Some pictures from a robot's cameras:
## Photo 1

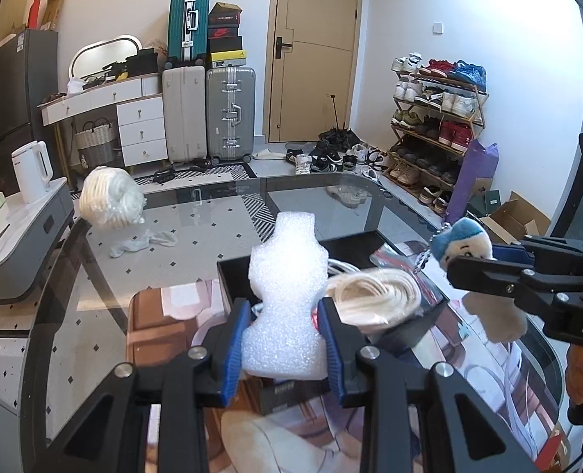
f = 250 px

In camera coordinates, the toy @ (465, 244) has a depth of 0.12m.
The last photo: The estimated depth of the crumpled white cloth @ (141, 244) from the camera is 0.33m.
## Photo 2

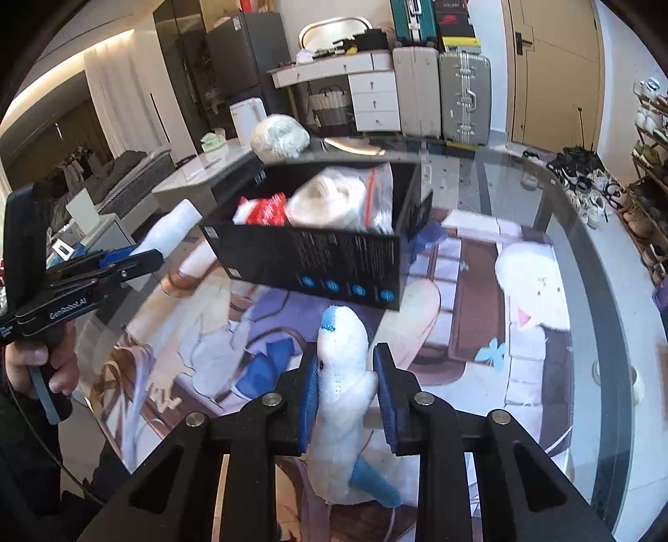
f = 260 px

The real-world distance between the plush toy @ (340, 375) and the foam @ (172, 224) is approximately 0.19m.
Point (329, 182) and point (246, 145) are 1.16m apart.
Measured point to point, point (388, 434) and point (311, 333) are 0.13m apart.
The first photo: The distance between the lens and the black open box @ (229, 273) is 0.20m.
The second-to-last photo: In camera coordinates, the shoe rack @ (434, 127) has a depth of 1.35m.
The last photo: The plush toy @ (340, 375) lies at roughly 0.10m from the camera.
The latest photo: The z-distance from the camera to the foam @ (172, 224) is 0.18m.
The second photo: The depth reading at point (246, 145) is 1.04m.
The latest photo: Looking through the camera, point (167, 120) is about 2.09m away.
